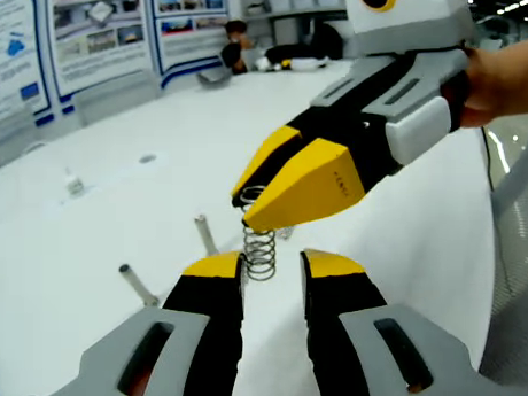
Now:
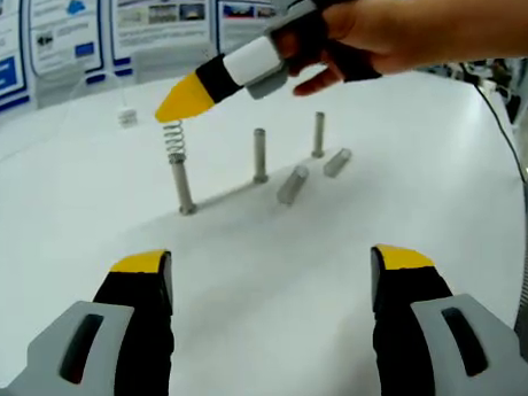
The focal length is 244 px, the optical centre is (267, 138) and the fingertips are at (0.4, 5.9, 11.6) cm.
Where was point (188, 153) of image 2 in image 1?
[134, 235]
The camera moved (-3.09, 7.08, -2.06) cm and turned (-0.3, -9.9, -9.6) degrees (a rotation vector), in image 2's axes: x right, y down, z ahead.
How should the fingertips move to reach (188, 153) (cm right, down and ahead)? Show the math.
Match in image 1: (134, 235)
Lens distortion: too large to triangulate
Depth ≈ 32.4 cm
Right of the camera ≈ -10.8 cm
Down from the camera ≈ 2.1 cm
Offset = (right, down, depth) − fingertips = (-10.8, 2.1, 32.4) − (0.4, 5.9, 11.6) = (-11.2, -3.8, 20.8) cm
Would closing now pinch that exact spot? no
